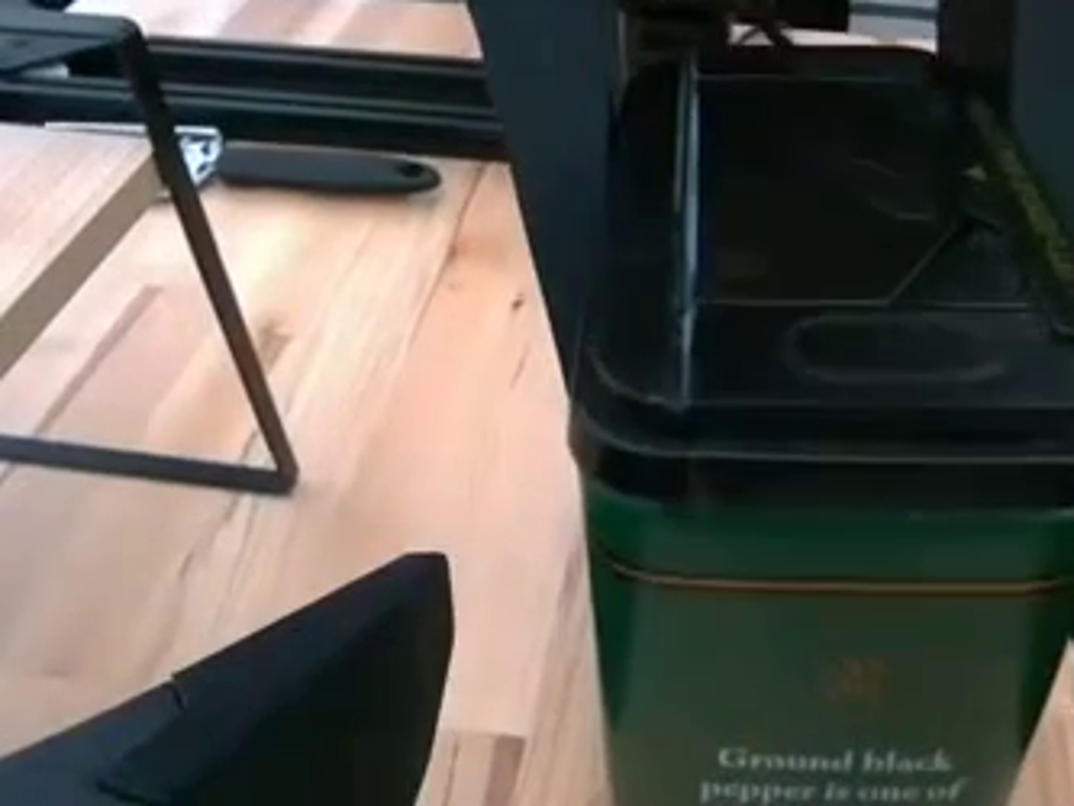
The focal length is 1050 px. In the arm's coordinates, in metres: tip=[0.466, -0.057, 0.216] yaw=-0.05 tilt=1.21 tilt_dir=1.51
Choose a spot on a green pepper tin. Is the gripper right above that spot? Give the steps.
Green pepper tin: pixel (843, 575)
Going straight down, the gripper lands at: (769, 605)
Error right in the image ≈ -0.002 m
Error up in the image ≈ -0.032 m, after correcting for the viewing angle (in raw pixels, the point is above the landing spot)
Image right, in the arm's axes = (cos(yaw), sin(yaw)) = (cos(-0.05), sin(-0.05)) = (0.999, -0.050)
Image up, in the arm's axes = (-sin(yaw), cos(yaw)) = (0.050, 0.999)
Move = error right × image right + error up × image up = -0.002 × (0.999, -0.050) + (-0.032) × (0.050, 0.999) = (-0.004, -0.032) m
Goal = tip + move = (0.466, -0.057) + (-0.004, -0.032) = (0.462, -0.089) m
Distance to move = √((-0.004)² + (-0.032)²) = 0.032 m
Lined up (within 0.02 m)? 0.032 ≥ 0.02, so no
